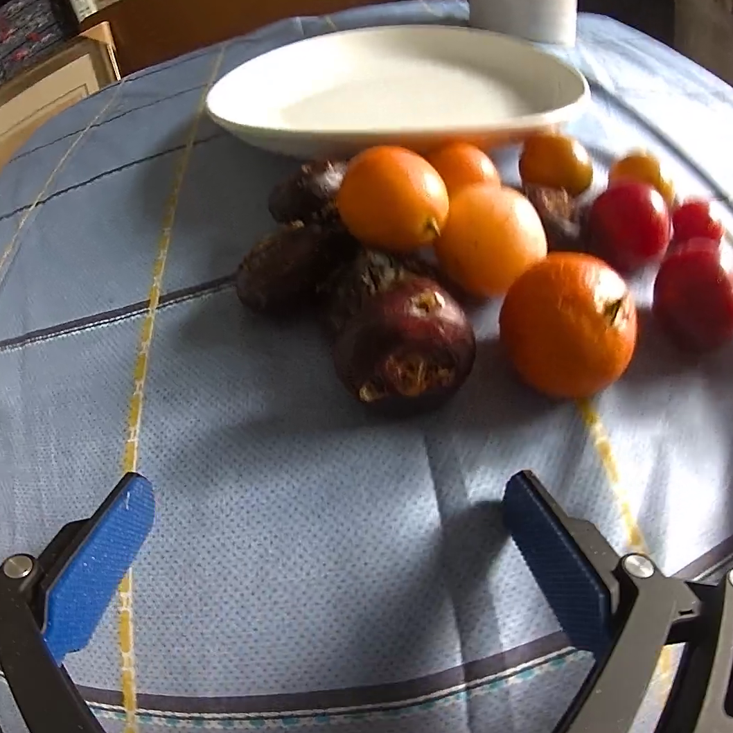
[INFO] the dark wrinkled fruit near (404, 354) breadth: 39 millimetres
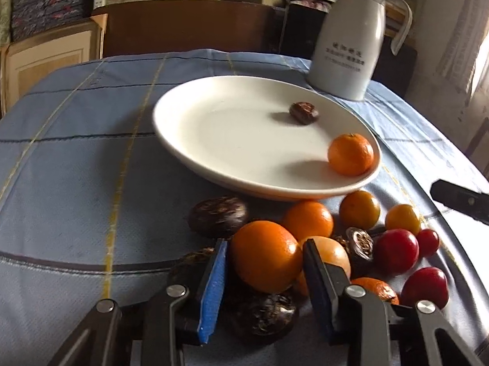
[INFO] the orange near (267, 258) breadth: 39 millimetres
